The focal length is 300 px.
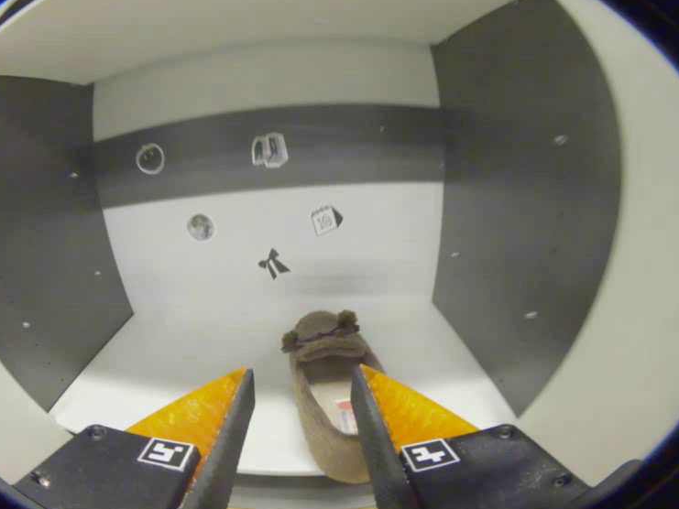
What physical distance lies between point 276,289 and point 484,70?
41.0 centimetres

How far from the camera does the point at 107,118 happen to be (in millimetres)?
269

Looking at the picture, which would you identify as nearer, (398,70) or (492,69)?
(492,69)

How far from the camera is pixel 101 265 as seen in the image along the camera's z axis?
0.313 metres

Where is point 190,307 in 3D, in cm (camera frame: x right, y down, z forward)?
(-22.6, 9.2, 40.0)

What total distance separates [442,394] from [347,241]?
246 millimetres

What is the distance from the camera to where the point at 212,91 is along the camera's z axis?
29.2 centimetres

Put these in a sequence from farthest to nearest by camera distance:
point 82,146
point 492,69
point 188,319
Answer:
1. point 188,319
2. point 82,146
3. point 492,69

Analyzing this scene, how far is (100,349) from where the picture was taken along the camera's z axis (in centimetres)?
28.4

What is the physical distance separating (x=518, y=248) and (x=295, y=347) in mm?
227

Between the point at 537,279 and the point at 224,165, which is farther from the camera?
the point at 224,165

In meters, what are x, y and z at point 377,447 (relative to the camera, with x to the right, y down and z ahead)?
(0.017, 0.078, 0.083)

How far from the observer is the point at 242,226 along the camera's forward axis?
36.6 centimetres

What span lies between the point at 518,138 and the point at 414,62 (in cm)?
20.8

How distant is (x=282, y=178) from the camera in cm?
34.9

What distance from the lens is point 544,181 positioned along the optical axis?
0.184 m

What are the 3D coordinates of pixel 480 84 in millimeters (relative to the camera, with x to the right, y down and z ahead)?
(155, -198, 230)

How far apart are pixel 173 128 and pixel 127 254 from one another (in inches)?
8.57

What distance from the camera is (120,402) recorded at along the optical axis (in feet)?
0.701

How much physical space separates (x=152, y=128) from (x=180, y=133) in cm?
4.5

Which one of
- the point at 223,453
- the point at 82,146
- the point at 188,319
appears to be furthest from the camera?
the point at 188,319

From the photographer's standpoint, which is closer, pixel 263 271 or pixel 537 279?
pixel 537 279

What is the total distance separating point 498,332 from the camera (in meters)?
0.264
